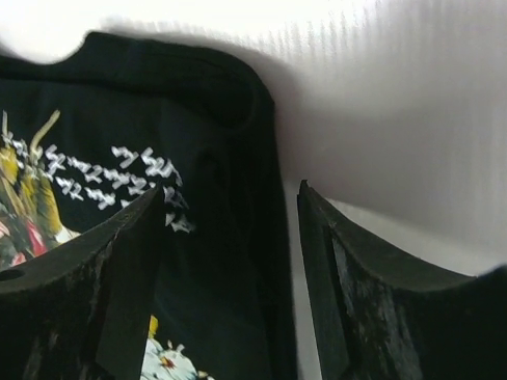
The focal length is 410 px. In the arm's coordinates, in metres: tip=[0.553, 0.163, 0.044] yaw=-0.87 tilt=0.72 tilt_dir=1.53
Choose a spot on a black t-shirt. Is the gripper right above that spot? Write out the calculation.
Black t-shirt: at (121, 118)
Spot straight below the gripper: (231, 195)
Error right in the image ≈ -0.045 m
Error up in the image ≈ 0.024 m
Image right, in the arm's axes = (cos(yaw), sin(yaw)) = (cos(-0.87), sin(-0.87)) = (0.645, -0.764)
Image up, in the arm's axes = (-sin(yaw), cos(yaw)) = (0.764, 0.645)
Move = error right × image right + error up × image up = -0.045 × (0.645, -0.764) + 0.024 × (0.764, 0.645) = (-0.011, 0.050) m
New position = tip + move = (0.553, 0.163) + (-0.011, 0.050) = (0.542, 0.213) m
Length of the move = √((-0.011)² + 0.050²) = 0.051 m
Lined up (within 0.02 m)? 0.051 ≥ 0.02, so no
